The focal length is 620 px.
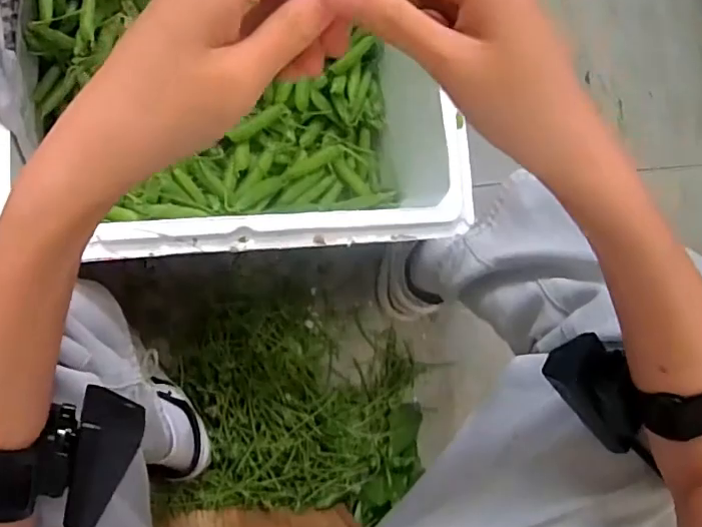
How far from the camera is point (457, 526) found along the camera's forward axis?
15.36 inches

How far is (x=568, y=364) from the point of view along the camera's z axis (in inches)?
12.35

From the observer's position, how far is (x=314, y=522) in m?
0.673

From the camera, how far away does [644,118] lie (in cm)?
92.3

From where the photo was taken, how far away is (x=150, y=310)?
2.223 ft

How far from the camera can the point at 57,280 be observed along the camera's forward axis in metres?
0.202

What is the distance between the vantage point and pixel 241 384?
0.663 meters

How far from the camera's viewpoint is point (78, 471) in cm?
24.5

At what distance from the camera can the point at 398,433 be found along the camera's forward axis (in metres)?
0.748
